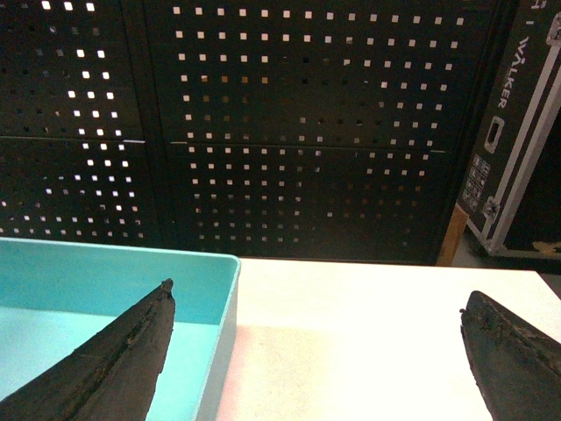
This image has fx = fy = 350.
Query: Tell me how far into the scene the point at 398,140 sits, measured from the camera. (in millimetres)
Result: 718 millimetres
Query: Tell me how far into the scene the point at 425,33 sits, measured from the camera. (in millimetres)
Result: 616 millimetres
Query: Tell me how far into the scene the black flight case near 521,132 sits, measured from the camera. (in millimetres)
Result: 1267 millimetres
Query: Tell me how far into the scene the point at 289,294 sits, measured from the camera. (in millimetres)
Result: 483 millimetres
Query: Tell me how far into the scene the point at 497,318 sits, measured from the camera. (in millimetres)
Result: 86 millimetres
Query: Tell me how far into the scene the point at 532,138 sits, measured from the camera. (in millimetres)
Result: 1235 millimetres
